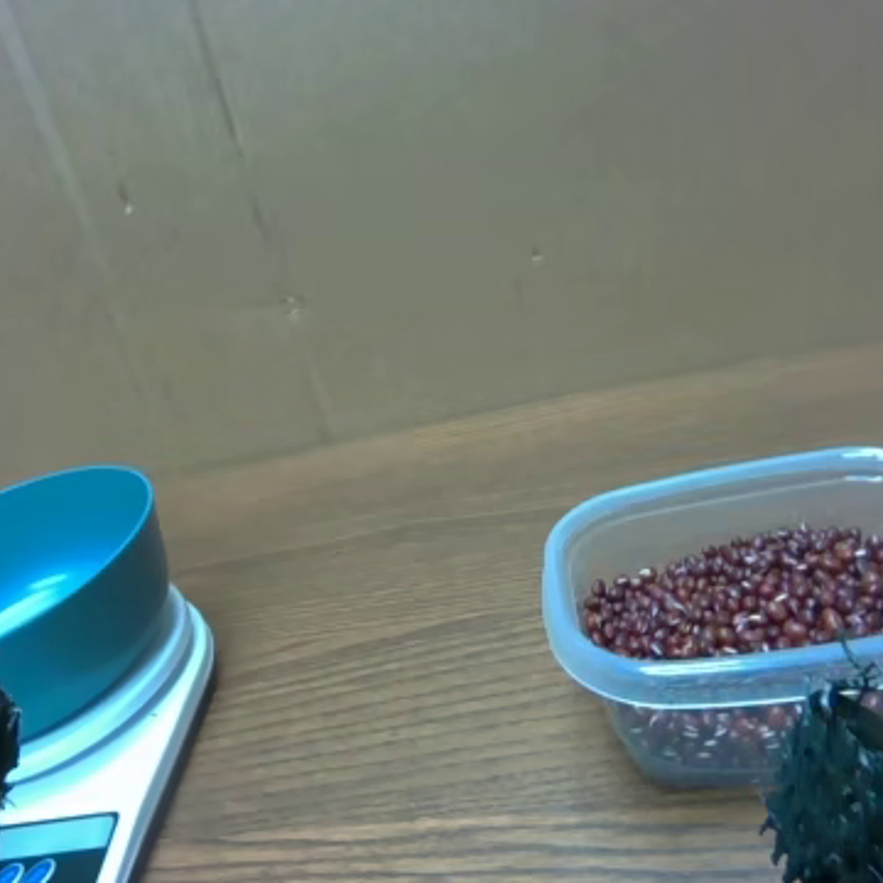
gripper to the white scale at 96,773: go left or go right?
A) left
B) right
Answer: A) left
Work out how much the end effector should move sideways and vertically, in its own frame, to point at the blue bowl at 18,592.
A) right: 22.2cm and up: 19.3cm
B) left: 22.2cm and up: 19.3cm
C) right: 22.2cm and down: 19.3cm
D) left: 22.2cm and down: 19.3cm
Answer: D) left: 22.2cm and down: 19.3cm
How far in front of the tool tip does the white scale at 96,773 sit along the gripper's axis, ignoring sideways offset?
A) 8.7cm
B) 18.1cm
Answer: B) 18.1cm
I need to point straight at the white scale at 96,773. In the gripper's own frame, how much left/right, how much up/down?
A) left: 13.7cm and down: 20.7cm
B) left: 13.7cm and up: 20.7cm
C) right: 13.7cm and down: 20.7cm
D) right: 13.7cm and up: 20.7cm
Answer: A) left: 13.7cm and down: 20.7cm
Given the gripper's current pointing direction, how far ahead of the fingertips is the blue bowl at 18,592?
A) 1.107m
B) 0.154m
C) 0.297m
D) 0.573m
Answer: C) 0.297m
